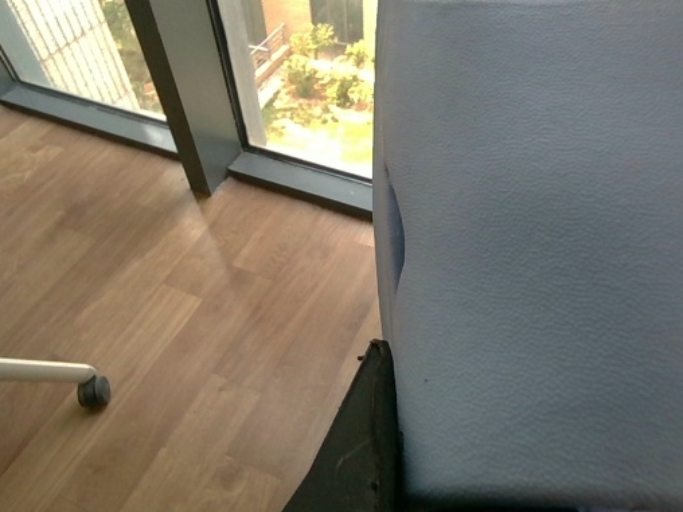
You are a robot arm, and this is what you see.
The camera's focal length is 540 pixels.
[request] Tell me how far it is between the castor near (90, 389) and point (486, 292).
[reply] Approx. 93.8 cm.
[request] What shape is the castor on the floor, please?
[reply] The castor is round, like a small disc.
[request] Range to point (352, 241)?
[reply] Approx. 109.4 cm.
[request] How far is point (495, 398) away from point (592, 106)?
[reply] Approx. 4.0 cm.
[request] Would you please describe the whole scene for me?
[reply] This is an indoor space with a wood-look floor beside tall windows that look out onto sunlit greenery. A large grey-blue textured surface fills the right side, with a ragged dark piece at its lower left edge. At the left, a pale leg with a castor reaches into view.
[request] Please report how much more distance separates the camera from the castor near (90, 389) than from point (592, 106).
[reply] Approx. 80.6 cm.
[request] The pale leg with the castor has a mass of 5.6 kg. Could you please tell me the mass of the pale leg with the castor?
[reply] The pale leg with the castor has a mass of 5.6 kg.
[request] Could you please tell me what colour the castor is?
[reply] The castor is dark grey, close to black.
